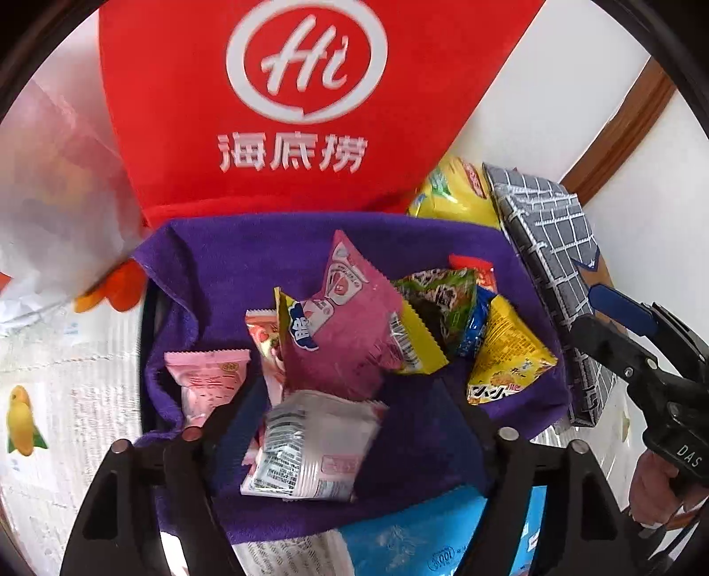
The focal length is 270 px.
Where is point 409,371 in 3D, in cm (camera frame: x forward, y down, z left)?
(15.3, 3.8, -3.5)

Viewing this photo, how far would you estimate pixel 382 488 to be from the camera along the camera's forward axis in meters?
0.14

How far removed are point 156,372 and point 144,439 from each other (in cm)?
3.9

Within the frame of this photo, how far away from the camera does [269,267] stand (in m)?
0.20

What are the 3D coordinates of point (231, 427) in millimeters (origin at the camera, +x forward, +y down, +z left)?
(76, 39, 38)

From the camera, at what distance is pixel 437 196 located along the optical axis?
24.1 cm

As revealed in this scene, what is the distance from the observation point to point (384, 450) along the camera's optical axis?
6.28 inches

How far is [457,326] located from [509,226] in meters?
0.17

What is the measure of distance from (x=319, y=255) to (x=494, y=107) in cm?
29.8

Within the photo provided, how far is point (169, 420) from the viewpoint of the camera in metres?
0.11

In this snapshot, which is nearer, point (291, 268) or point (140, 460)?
point (140, 460)

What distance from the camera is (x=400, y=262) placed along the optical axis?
231 mm

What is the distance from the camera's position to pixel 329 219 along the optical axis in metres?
0.20

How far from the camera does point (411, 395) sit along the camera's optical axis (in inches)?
7.16

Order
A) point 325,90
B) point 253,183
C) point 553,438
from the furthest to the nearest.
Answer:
point 553,438
point 253,183
point 325,90

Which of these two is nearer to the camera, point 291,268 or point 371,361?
point 371,361

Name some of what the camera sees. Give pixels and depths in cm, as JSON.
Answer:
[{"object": "small pink packet", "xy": [208, 376], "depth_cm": 13.4}, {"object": "big pink bag", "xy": [350, 323], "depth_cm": 13.0}, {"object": "white packet", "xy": [312, 447], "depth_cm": 12.0}, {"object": "purple cloth", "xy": [248, 252], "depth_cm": 19.4}]

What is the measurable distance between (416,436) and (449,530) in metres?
0.08
